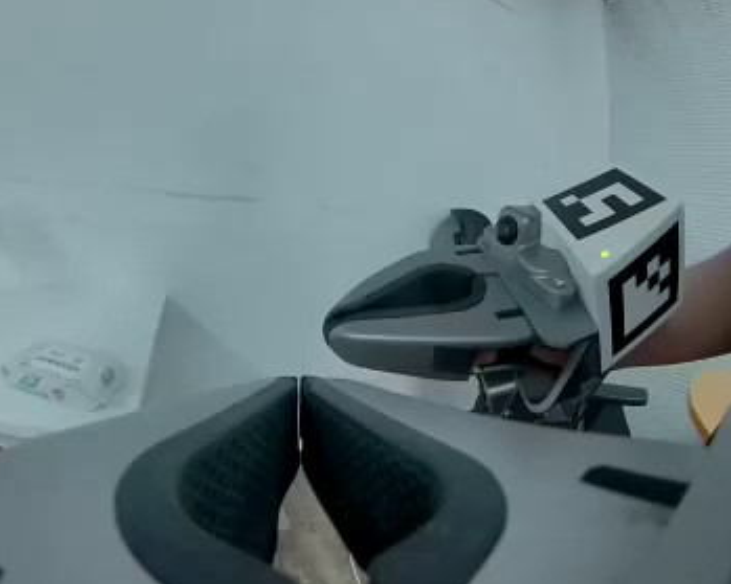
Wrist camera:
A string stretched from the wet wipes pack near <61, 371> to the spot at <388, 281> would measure 60 cm.
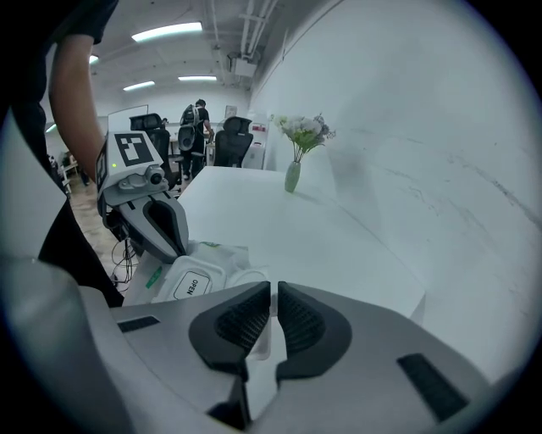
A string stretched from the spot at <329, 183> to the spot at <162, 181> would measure 65 cm.
